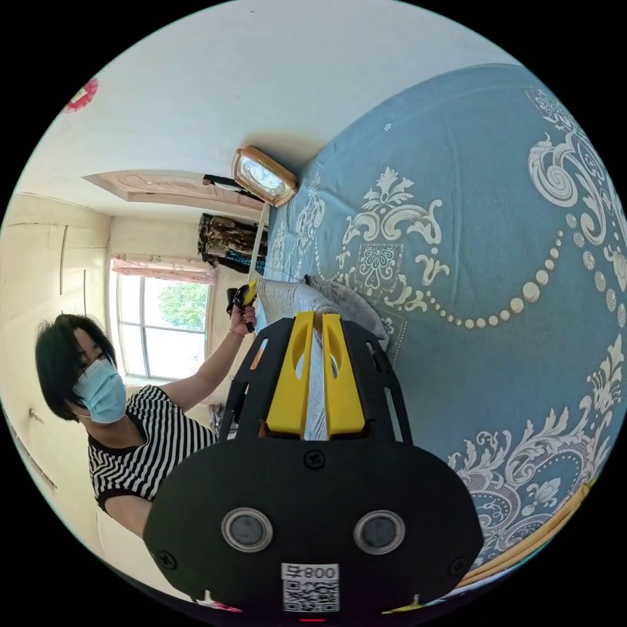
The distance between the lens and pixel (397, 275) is 10.8 in.
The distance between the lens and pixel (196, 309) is 119.3 in.
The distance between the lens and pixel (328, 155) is 19.8 in.
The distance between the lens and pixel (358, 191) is 14.4 in.
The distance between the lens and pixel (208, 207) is 65.5 in.
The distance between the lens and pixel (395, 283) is 10.9 in.
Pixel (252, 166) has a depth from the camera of 27.3 in.
